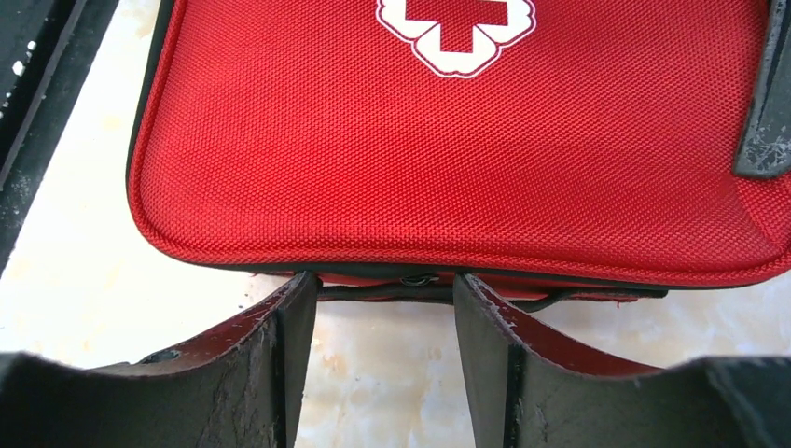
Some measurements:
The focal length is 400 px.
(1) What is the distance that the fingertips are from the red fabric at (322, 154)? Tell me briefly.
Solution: I estimate 53 mm.
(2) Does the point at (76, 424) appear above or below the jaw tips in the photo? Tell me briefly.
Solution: In the photo, the point at (76, 424) is below the jaw tips.
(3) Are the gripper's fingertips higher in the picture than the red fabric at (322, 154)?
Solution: No.
